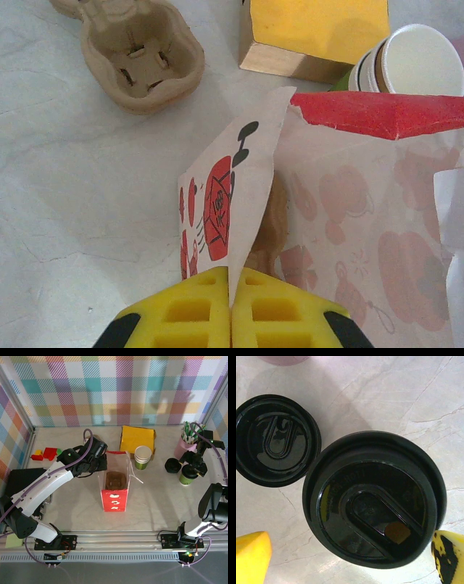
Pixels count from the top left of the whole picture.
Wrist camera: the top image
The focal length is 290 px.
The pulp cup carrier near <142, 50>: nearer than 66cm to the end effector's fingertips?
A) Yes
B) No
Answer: A)
